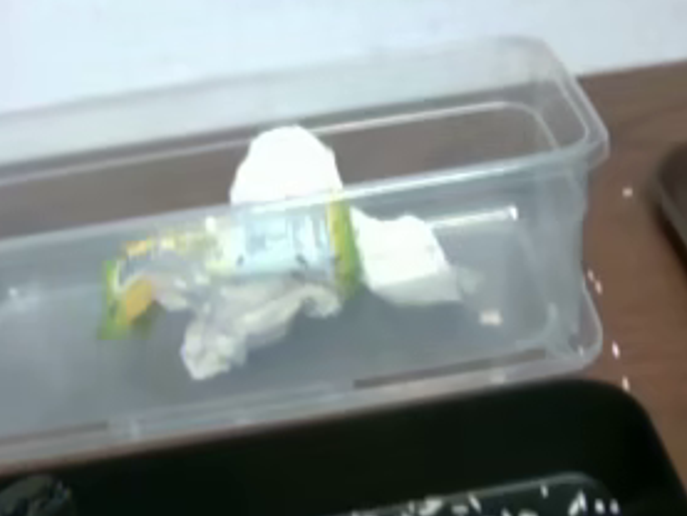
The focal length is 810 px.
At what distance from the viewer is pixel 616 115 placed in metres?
0.534

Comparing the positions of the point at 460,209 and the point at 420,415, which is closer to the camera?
the point at 420,415

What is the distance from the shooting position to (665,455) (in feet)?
0.798

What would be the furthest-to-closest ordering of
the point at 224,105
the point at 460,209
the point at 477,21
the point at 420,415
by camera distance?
the point at 477,21 → the point at 224,105 → the point at 460,209 → the point at 420,415

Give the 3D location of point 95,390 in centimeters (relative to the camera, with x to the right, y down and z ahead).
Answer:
(-10.4, 5.6, 35.6)

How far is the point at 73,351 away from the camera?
0.345 m

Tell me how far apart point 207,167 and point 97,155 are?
2.10 inches

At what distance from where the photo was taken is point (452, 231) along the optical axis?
1.034 ft

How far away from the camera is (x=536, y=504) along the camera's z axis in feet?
0.934

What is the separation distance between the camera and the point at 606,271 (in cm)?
39.3

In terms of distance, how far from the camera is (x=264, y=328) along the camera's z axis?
1.127 feet

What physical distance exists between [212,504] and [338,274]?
0.097m

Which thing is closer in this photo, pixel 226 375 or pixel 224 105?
pixel 226 375

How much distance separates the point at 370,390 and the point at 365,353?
1.6cm

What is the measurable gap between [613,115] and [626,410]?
322mm

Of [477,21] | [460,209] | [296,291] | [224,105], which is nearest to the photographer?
[460,209]

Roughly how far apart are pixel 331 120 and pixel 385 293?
114 mm

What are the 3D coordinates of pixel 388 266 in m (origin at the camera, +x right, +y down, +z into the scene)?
(0.019, 0.003, 0.324)

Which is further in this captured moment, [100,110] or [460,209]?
[100,110]

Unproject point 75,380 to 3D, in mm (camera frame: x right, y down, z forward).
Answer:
(-111, 51, 354)

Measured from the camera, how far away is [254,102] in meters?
0.407

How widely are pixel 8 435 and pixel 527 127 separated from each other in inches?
10.65

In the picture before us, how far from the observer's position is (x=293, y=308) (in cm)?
33.8
